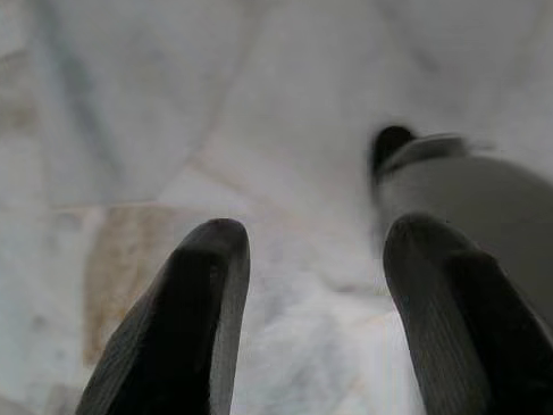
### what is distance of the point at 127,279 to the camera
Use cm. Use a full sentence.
The range from the camera to the point at 127,279 is 69.4 cm.

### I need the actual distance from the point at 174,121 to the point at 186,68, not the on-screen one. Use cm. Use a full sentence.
From the point at 174,121 to the point at 186,68 it is 7.1 cm.

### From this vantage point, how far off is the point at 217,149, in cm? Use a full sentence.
From the lens, the point at 217,149 is about 62.3 cm away.

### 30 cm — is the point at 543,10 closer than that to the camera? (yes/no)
No

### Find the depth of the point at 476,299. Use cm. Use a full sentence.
Measured from the camera, the point at 476,299 is 6.5 cm away.

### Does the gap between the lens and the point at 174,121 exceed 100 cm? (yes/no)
No

